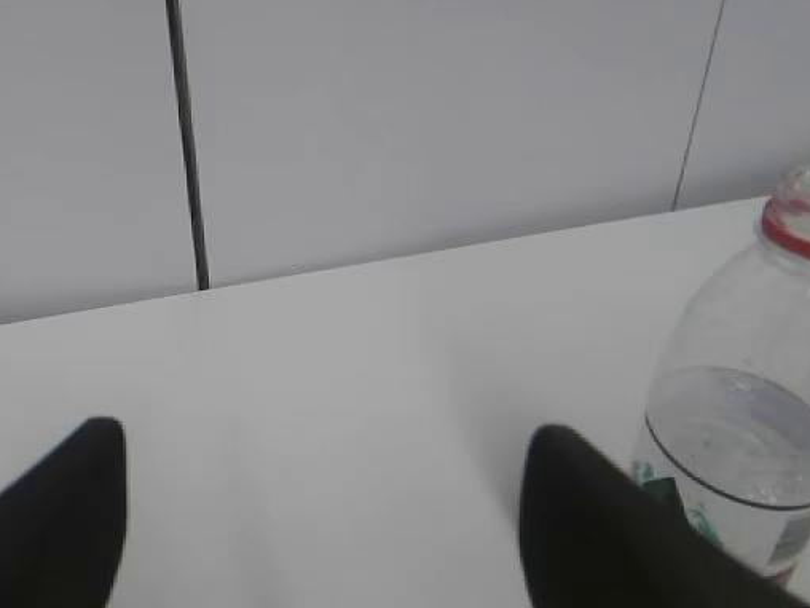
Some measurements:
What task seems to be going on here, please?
Possibly reaching for a bottle
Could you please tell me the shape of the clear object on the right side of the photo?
It is rounded and roughly cylindrical, with shoulders that taper to a narrow neck.
Compute the distance between the fingertips and the bottle at column 748, row 420. (Unit: centimeters)
17.7
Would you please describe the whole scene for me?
A plain white surface stretches out in front of a pale grey wall or panel with two dark lines running down it. On the right, a clear plastic bottle with a red ring at its neck is partly cut off by the edge of the photo and holds some clear liquid. Two dark, blurry gripper fingers reach in from the bottom.
